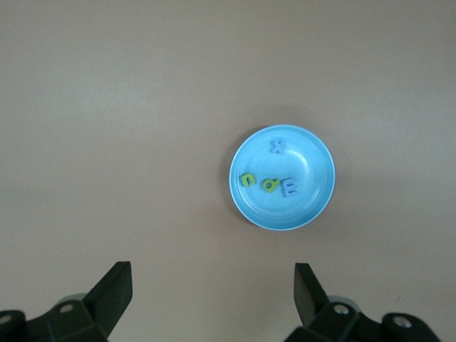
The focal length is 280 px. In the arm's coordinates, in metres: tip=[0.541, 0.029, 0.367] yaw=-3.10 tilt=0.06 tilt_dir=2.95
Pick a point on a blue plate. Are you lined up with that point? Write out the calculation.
Blue plate: at (282, 172)
Spot straight below the gripper: (213, 186)
Offset right in the picture ≈ 0.134 m
Offset up in the picture ≈ 0.023 m
Picture right, in the arm's axes = (cos(yaw), sin(yaw)) = (cos(-3.10), sin(-3.10)) = (-0.999, -0.042)
Picture up, in the arm's axes = (-sin(yaw), cos(yaw)) = (0.042, -0.999)
Move = offset right × picture right + offset up × picture up = 0.134 × (-0.999, -0.042) + 0.023 × (0.042, -0.999) = (-0.133, -0.029) m
Target = tip + move = (0.541, 0.029) + (-0.133, -0.029) = (0.408, 0.000) m
Distance to move = √((-0.133)² + (-0.029)²) = 0.136 m
Lined up (within 0.02 m)? 0.136 ≥ 0.02, so no
